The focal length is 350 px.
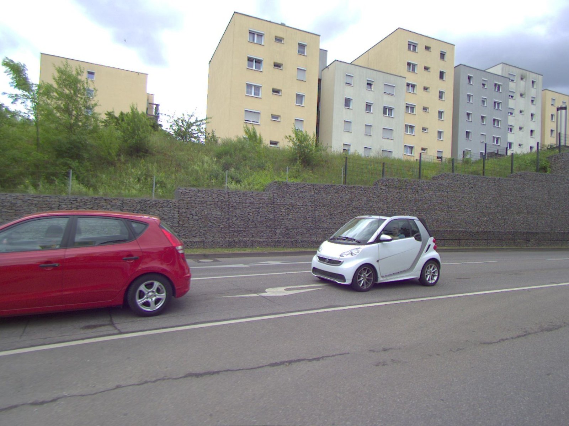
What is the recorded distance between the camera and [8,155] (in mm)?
12323

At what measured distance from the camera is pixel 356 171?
64.5ft

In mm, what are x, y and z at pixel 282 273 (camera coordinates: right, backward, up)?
(-55, -8171, -1364)

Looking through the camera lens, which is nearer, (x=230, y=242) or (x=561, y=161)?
(x=230, y=242)

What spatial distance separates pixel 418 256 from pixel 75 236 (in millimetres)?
6624

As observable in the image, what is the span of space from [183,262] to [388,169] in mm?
17321

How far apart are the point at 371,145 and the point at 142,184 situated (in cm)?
3352

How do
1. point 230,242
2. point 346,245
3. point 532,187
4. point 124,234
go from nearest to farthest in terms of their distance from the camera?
point 124,234, point 346,245, point 230,242, point 532,187

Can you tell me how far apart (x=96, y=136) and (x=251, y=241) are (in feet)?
29.4

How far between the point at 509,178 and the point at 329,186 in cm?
1224

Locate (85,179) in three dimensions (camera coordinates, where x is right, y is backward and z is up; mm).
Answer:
(-8254, -14049, 1337)

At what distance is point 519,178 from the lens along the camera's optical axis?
2173cm

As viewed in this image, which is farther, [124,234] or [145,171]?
[145,171]

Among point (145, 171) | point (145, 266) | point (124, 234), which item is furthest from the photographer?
point (145, 171)

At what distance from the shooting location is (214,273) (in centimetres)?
794

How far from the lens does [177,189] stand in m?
13.2

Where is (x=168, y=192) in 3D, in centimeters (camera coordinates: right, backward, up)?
(-484, -1432, 83)

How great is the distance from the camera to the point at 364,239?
7.32m

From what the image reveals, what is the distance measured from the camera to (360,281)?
23.4 ft

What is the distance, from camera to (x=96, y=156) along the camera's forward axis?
633 inches

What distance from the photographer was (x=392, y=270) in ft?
24.6

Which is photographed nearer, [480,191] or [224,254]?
[224,254]

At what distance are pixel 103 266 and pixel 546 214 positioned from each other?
83.3 feet
